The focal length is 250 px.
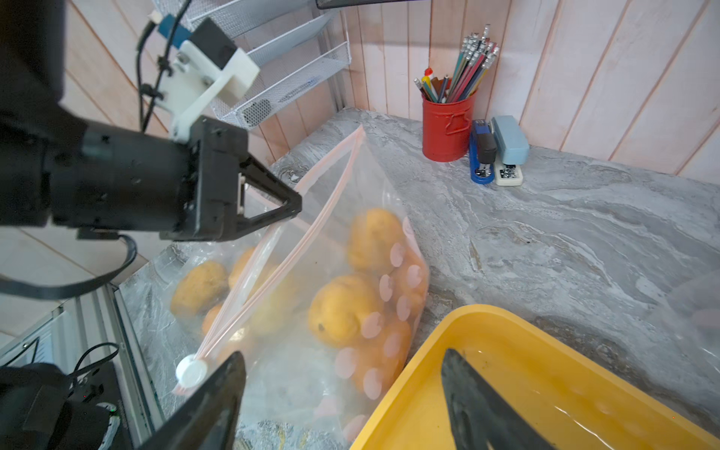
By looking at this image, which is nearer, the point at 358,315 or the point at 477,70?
the point at 358,315

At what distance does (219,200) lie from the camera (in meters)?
0.148

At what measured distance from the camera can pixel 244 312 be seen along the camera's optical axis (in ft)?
0.541

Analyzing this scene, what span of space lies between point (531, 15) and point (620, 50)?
0.132 metres

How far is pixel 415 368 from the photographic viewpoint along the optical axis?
0.774ft

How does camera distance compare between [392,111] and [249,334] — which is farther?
[392,111]

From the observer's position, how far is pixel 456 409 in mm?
84

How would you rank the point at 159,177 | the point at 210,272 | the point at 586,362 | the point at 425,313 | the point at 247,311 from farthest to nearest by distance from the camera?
1. the point at 210,272
2. the point at 425,313
3. the point at 586,362
4. the point at 247,311
5. the point at 159,177

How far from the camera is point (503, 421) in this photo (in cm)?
6.2

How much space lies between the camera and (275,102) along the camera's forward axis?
547 mm

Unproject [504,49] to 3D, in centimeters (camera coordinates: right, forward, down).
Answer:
(28.9, 45.5, -29.2)

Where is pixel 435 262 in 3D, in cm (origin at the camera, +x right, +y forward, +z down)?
(13.7, 38.2, 5.7)

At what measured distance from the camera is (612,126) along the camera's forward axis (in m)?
0.408

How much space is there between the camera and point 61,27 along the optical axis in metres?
0.093

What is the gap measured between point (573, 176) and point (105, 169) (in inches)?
23.25

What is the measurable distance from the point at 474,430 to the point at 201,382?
0.148 meters

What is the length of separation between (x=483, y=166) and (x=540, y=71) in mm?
177

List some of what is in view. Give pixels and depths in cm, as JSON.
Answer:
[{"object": "white slider", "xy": [191, 372], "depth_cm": 15.1}]
